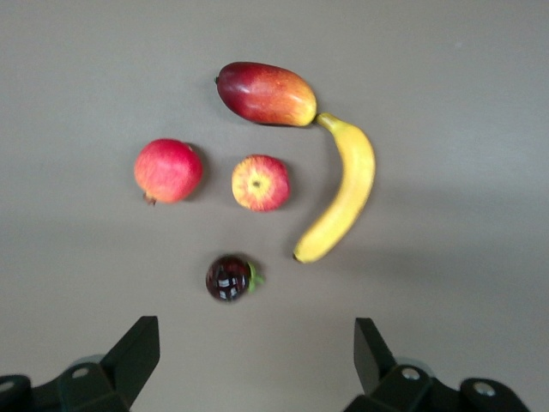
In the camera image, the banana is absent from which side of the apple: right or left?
left
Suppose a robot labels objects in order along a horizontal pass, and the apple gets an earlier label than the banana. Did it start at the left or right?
left
